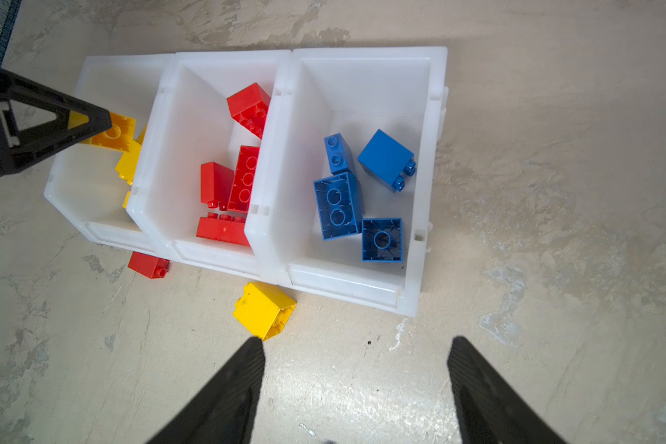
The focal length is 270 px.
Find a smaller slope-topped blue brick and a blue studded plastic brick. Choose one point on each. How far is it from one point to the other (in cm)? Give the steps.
Smaller slope-topped blue brick: at (386, 159), depth: about 22.9 cm
Blue studded plastic brick: at (380, 231), depth: about 21.3 cm
Gap across the image: about 5.7 cm
Depth gap = 22.9 - 21.3 = 1.6 cm
Total distance = sqrt(gap across the image^2 + depth gap^2) = sqrt(5.7^2 + 1.6^2) = 5.9 cm
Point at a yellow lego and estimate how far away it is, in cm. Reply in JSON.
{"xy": [265, 306], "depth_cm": 23.5}
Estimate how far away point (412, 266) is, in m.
0.172
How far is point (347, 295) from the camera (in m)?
0.215
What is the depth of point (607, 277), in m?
0.207
